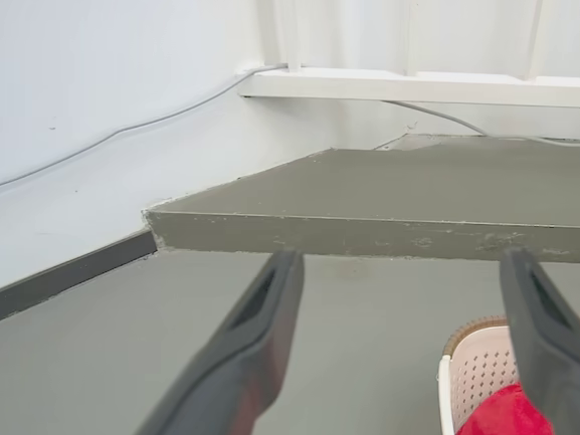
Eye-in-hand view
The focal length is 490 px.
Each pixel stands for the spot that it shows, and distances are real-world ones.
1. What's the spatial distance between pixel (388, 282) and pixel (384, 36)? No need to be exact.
As the crow flies, pixel (388, 282) to pixel (384, 36) is 49 cm.
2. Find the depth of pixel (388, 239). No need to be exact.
The distance between the lens and pixel (388, 239) is 79 cm.
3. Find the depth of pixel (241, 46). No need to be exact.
The estimated depth of pixel (241, 46) from the camera is 81 cm.
